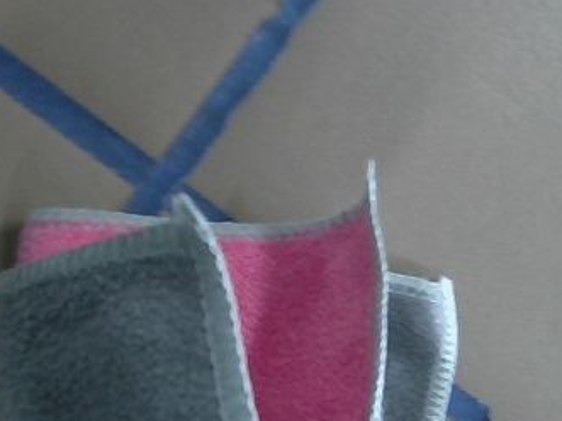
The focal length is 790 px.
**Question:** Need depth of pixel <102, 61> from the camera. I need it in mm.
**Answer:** 229mm

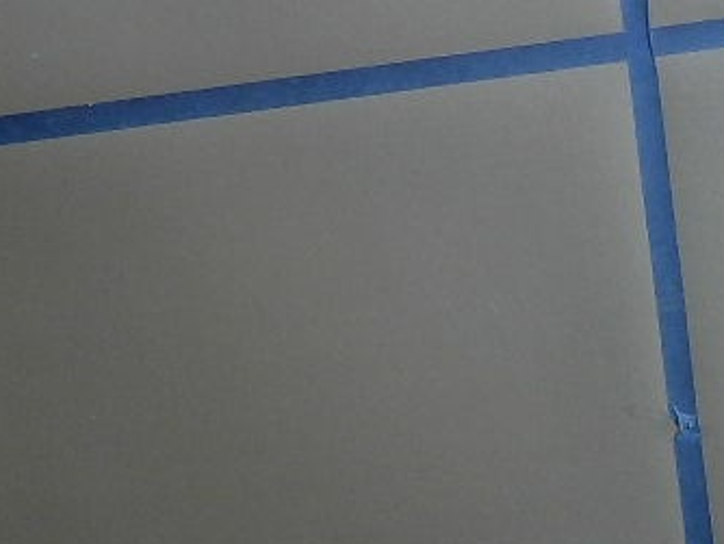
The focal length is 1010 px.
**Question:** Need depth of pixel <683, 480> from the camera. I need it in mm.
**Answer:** 359mm

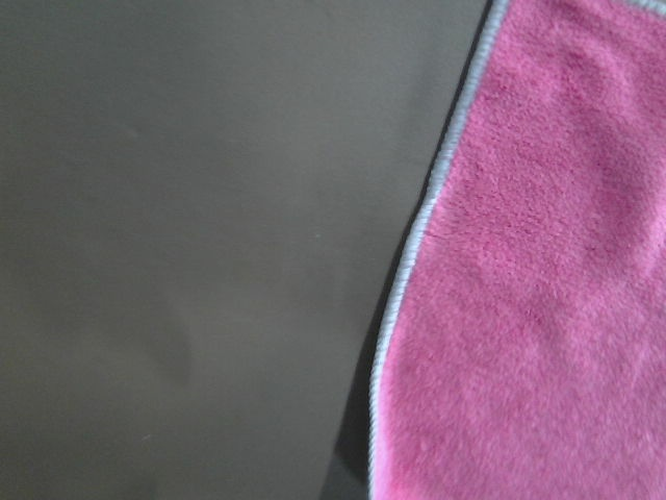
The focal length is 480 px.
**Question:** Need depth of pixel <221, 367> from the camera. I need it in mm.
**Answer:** 209mm

